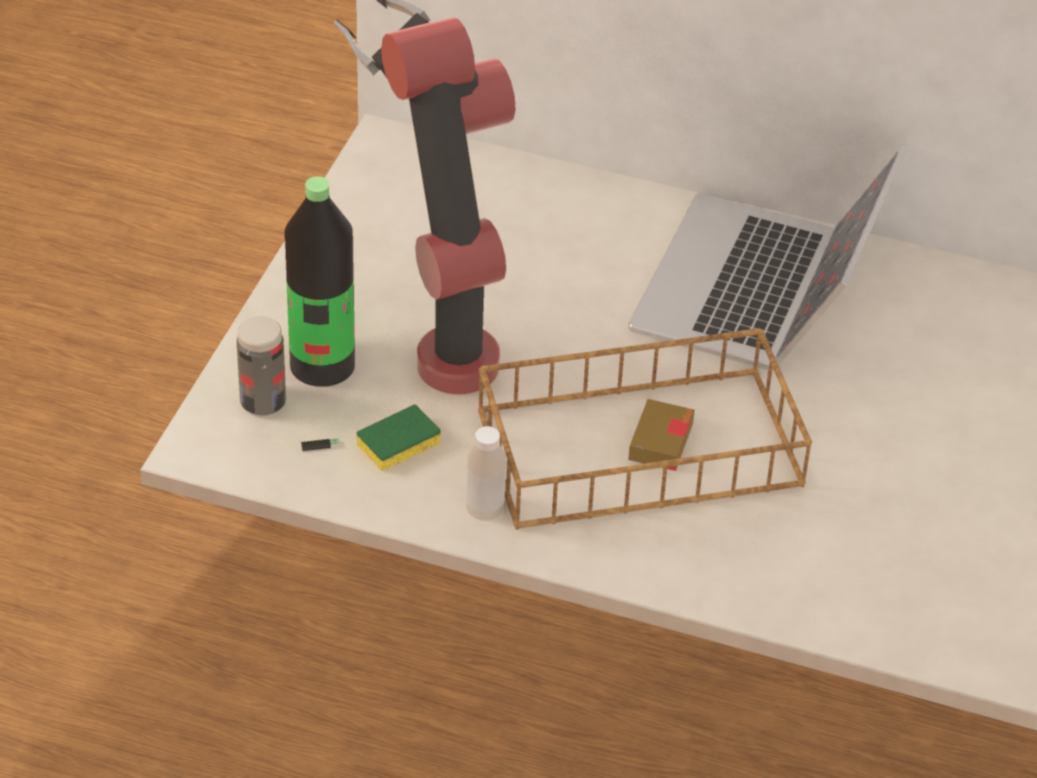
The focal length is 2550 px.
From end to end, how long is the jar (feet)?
The actual length of the jar is close to 0.4 feet.
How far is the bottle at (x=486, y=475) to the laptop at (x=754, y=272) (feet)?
A straight line from the bottle at (x=486, y=475) to the laptop at (x=754, y=272) would be 2.0 feet long.
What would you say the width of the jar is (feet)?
The width of the jar is 0.2 feet.
